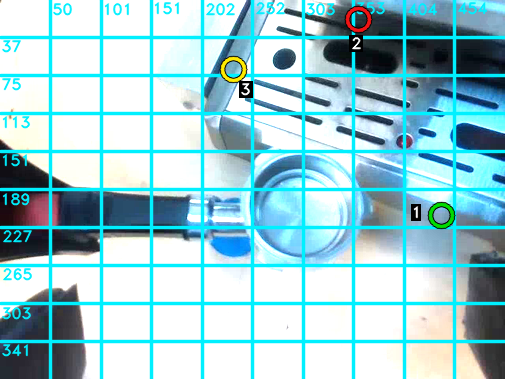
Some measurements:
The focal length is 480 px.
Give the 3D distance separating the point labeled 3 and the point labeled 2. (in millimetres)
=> Roughly 105 mm.
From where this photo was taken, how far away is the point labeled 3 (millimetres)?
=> Its depth is about 397 mm.
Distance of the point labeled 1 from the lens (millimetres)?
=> That's 347 mm.
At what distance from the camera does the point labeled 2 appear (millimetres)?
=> About 373 mm from the camera.
